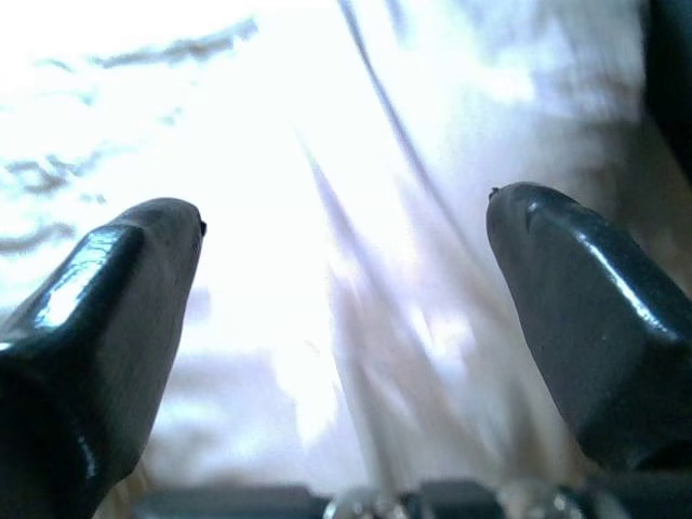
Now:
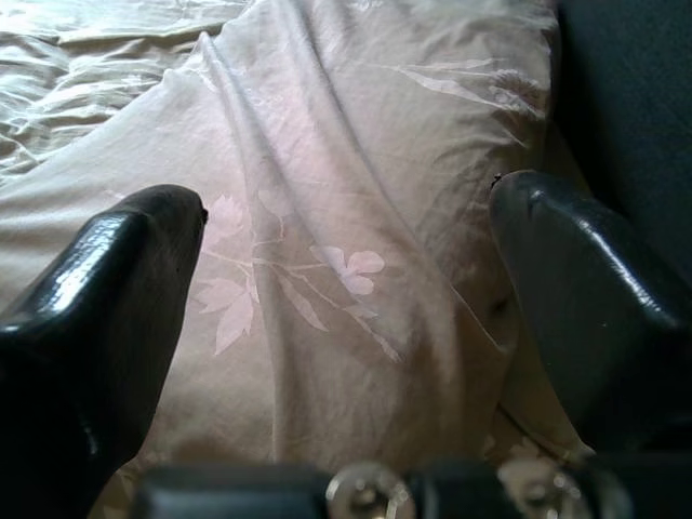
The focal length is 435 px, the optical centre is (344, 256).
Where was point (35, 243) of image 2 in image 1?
hidden
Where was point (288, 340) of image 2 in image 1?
[380, 442]
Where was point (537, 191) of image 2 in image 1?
on the gripper
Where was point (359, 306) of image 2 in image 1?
[454, 396]
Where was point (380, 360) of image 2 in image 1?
[484, 465]
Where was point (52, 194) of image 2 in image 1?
hidden
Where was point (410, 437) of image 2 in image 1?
out of view
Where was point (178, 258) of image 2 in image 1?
on the gripper
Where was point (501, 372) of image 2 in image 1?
hidden
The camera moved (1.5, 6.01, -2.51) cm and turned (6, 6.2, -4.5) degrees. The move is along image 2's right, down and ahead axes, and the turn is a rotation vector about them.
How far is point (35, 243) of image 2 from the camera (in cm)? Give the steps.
Same point in image 1: hidden, so can't triangulate
Depth by eye ~ 25.6 cm
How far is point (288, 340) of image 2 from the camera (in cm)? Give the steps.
Same point in image 1: (380, 442)
Lens distortion: small
Corrected for the turn = (380, 442) rotated by (-6, -6.2, 4.5) degrees = (316, 499)
Shift in y = 499 - 340 = 159 px
Pixels from centre = 499 - 256 = 243 px
Depth = (focal length * move down - pixels from centre * move ahead) / shift = (435 * 6.01 - 243 * (-2.51)) / 159 = (2614.35 - (-609.93)) / 159 = 3224.28 / 159 = 20.3 cm
